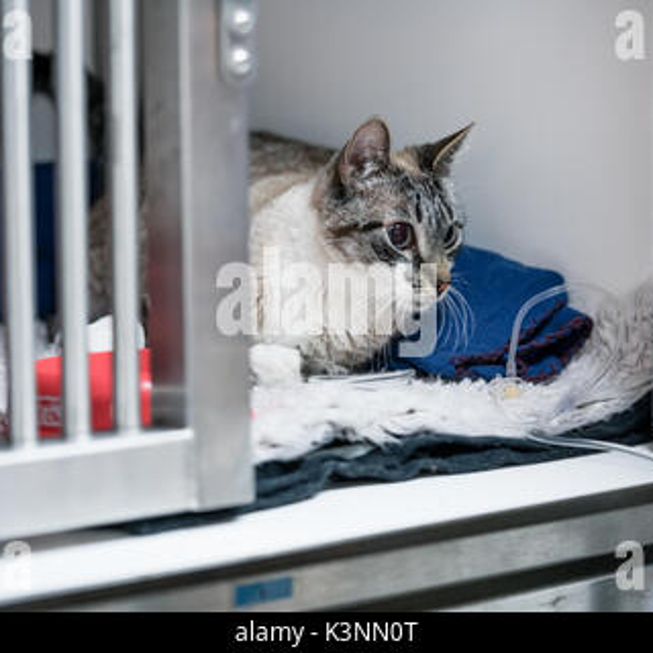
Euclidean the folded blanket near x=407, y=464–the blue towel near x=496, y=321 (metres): 0.3
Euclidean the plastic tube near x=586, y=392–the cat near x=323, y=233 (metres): 0.3
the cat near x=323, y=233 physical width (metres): 0.2
